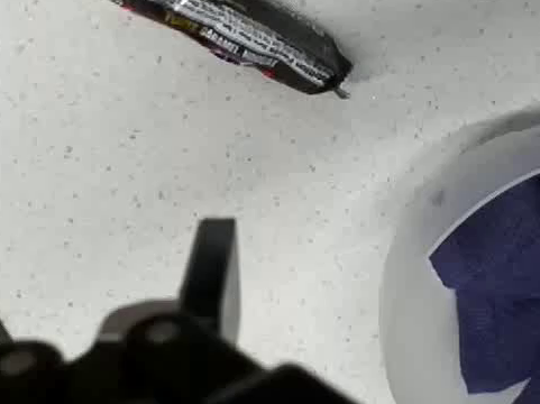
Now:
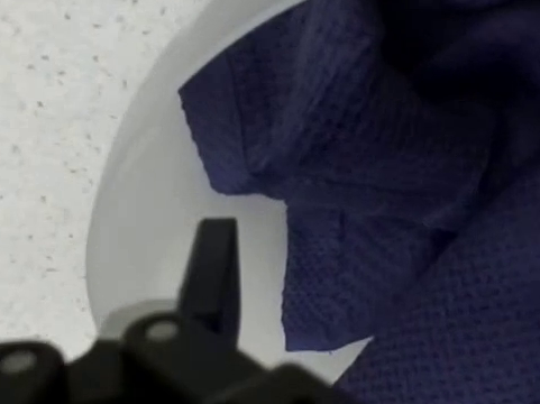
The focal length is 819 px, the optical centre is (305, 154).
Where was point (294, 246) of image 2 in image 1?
[463, 323]
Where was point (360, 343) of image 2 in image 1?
[519, 385]
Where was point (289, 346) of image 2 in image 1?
[470, 390]
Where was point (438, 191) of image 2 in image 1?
out of view
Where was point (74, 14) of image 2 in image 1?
[337, 185]
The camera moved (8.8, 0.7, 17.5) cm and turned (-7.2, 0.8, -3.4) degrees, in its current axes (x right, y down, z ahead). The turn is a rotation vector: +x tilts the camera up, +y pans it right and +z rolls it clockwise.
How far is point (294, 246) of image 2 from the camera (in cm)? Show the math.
Same point in image 1: (463, 323)
Lens distortion: small
Without the rotation = (463, 323) rotated by (7.2, -0.8, 3.4) degrees = (441, 226)
Shift in x = 441 − 294 = 147 px
Pixels from centre = 441 − 305 = 136 px
Depth = (focal length × move right − pixels from centre × move ahead) ÷ shift = (819 × 8.8 − 136 × 17.5) ÷ 147 = (7207.2 − 2380) ÷ 147 = 4827.2 ÷ 147 = 32.8 cm
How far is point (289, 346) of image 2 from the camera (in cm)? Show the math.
Same point in image 1: (470, 390)
Lens distortion: small
Without the rotation = (470, 390) rotated by (7.2, -0.8, 3.4) degrees = (443, 290)
Shift in x = 443 − 289 = 154 px
Pixels from centre = 443 − 305 = 138 px
Depth = (focal length × move right − pixels from centre × move ahead) ÷ shift = (819 × 8.8 − 138 × 17.5) ÷ 154 = (7207.2 − 2415) ÷ 154 = 4792.2 ÷ 154 = 31.1 cm
